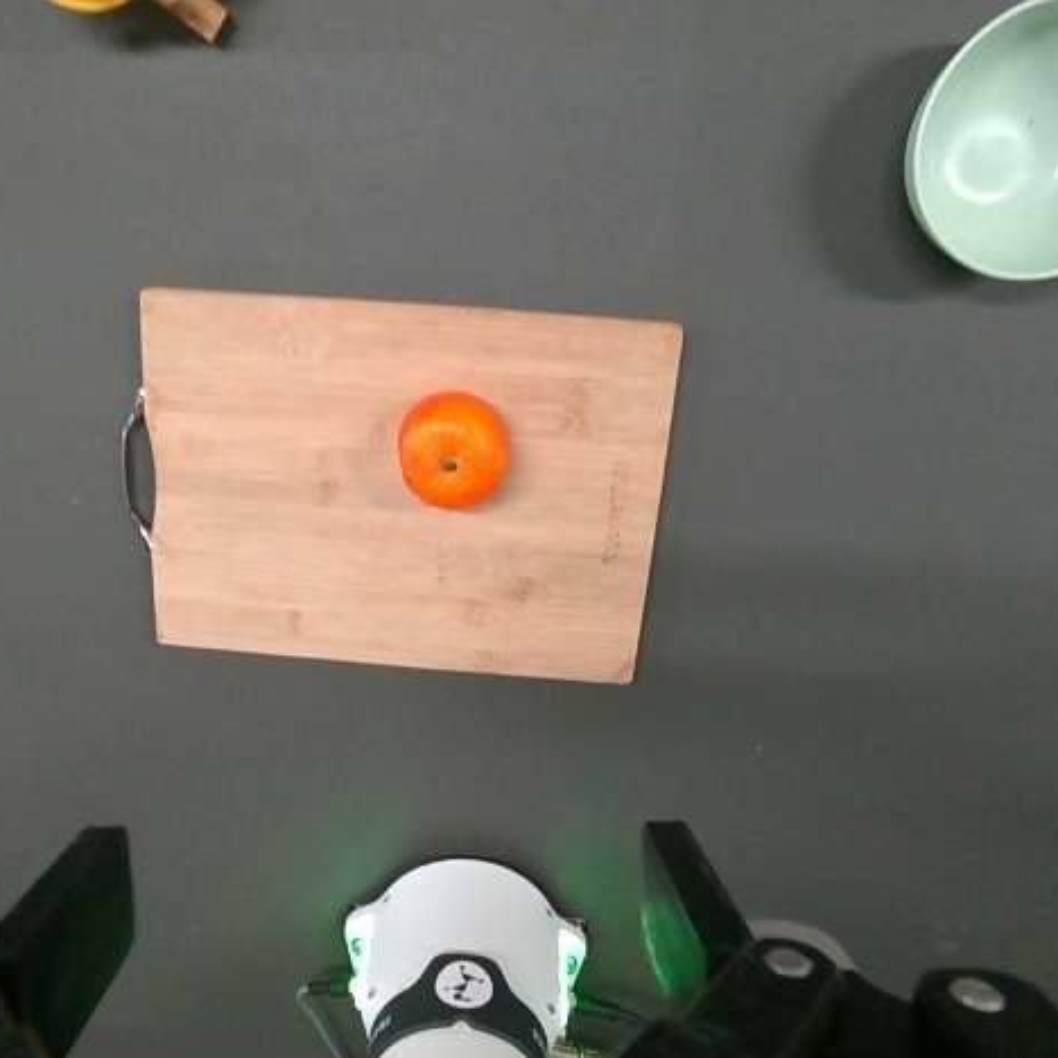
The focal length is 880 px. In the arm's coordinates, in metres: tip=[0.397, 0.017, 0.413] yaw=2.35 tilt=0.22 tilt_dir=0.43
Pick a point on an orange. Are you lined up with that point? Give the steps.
Orange: at (451, 432)
Spot straight below the gripper: (473, 476)
Offset right in the image: about -0.013 m
Offset up in the image: about 0.025 m
Image right, in the arm's axes = (cos(yaw), sin(yaw)) = (cos(2.35), sin(2.35)) = (-0.703, 0.711)
Image up, in the arm's axes = (-sin(yaw), cos(yaw)) = (-0.711, -0.703)
Move = offset right * image right + offset up * image up = -0.013 * (-0.703, 0.711) + 0.025 * (-0.711, -0.703) = (-0.009, -0.027) m
Goal = tip + move = (0.397, 0.017) + (-0.009, -0.027) = (0.388, -0.010) m
Length of the move = sqrt((-0.009)^2 + (-0.027)^2) = 0.028 m
Lined up (within 0.02 m)? 0.028 >= 0.02, so no
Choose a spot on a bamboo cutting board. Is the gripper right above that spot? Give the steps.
Bamboo cutting board: at (295, 550)
Spot straight below the gripper: (473, 476)
Offset right in the image: about -0.121 m
Offset up in the image: about -0.062 m
Image right, in the arm's axes = (cos(yaw), sin(yaw)) = (cos(2.35), sin(2.35)) = (-0.703, 0.711)
Image up, in the arm's axes = (-sin(yaw), cos(yaw)) = (-0.711, -0.703)
Move = offset right * image right + offset up * image up = -0.121 * (-0.703, 0.711) + (-0.062) * (-0.711, -0.703) = (0.129, -0.042) m
Goal = tip + move = (0.397, 0.017) + (0.129, -0.042) = (0.526, -0.025) m
Length of the move = sqrt(0.129^2 + (-0.042)^2) = 0.136 m
Lined up (within 0.02 m)? 0.136 >= 0.02, so no
